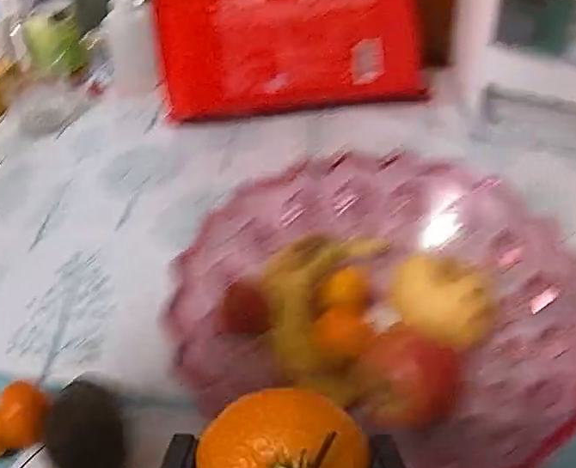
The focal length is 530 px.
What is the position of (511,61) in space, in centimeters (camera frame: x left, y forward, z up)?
(-21.2, 45.4, 17.2)

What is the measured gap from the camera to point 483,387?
0.317 m

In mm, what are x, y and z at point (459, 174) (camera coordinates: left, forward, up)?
(-133, 393, 49)

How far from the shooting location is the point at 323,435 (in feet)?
0.314

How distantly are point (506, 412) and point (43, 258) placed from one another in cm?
39.2

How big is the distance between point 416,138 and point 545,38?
17.6 cm

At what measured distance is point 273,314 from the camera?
31.9 cm

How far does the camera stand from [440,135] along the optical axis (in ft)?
1.790

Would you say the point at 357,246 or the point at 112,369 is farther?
the point at 357,246

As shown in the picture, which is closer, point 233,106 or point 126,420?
point 126,420

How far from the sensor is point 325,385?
0.983 ft

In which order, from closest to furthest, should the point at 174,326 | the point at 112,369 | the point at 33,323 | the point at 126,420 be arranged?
the point at 174,326 → the point at 126,420 → the point at 112,369 → the point at 33,323

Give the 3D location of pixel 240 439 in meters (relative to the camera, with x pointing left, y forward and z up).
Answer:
(0.009, 0.097, -0.040)

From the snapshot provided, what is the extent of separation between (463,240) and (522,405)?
0.473ft

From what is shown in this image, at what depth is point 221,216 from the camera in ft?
1.187

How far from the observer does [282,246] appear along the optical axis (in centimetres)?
38.4

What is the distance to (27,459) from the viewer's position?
299mm

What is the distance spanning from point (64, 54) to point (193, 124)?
23.1cm

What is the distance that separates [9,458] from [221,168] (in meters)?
0.326

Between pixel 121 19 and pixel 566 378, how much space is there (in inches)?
23.02

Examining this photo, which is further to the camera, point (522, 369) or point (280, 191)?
point (280, 191)

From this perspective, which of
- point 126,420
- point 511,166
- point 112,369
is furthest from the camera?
point 511,166

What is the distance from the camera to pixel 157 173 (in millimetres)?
509
